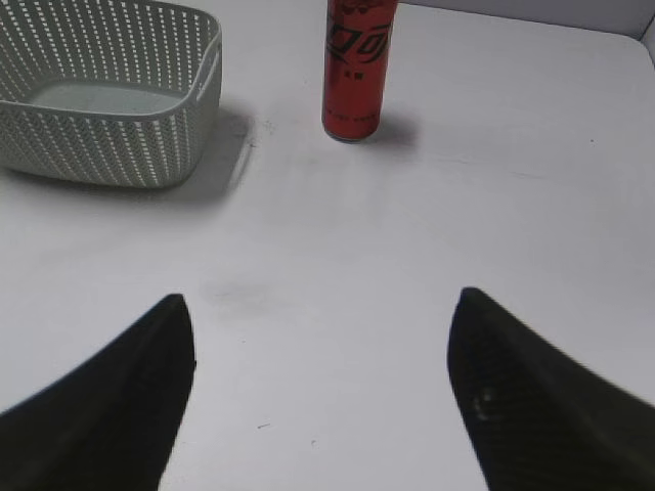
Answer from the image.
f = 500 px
How far does the camera sit from the basket at 107,94? Tell me briefly.
Answer:
Maybe 50.2 centimeters.
I'd like to know which is nearer the camera: the point at 512,454 or the point at 159,52. Tell me briefly.
Answer:
The point at 512,454 is the nearer one.
Let me know the depth of the point at 252,403. Tell me briefly.
Answer:
Roughly 32.2 centimeters.
Please tell me the depth of the point at 176,217 as seen from the camera. Tell me briefly.
Answer:
41.2 centimeters, roughly.
What's the camera's distance to the point at 68,72? Tell me briefly.
Answer:
49.0 centimeters.
